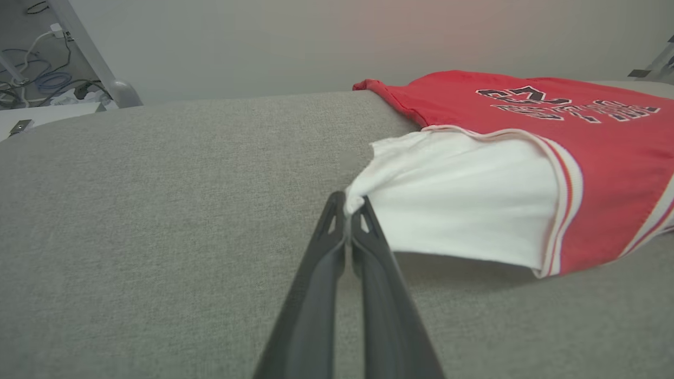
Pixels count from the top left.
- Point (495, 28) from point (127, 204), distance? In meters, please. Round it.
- 0.62m
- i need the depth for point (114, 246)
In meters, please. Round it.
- Maybe 0.18m.
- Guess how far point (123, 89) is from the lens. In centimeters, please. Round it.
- 49cm or so.
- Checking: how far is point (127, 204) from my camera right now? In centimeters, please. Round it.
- 20cm or so.
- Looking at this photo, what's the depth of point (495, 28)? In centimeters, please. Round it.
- Roughly 48cm.
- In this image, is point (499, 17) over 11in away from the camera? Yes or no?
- Yes.
